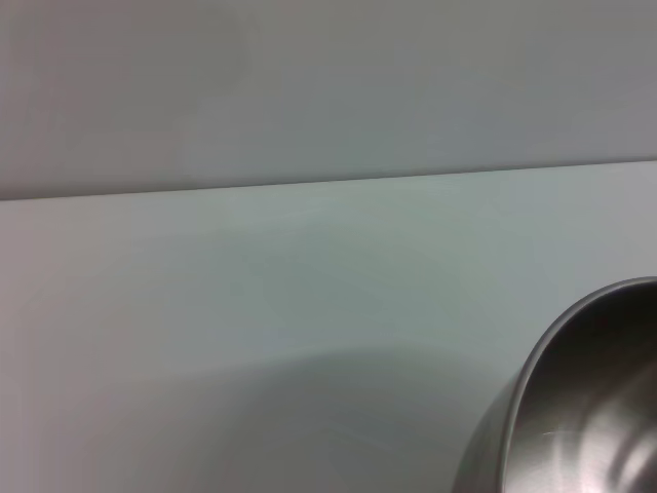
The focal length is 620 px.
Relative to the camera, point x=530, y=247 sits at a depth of 0.389 m.
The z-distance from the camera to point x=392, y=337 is 0.334 m.
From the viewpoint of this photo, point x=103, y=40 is 0.286 m away.
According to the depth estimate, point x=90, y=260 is 0.327 m from the camera.
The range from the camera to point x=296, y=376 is 0.310 m.
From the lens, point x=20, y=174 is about 0.337 m away.
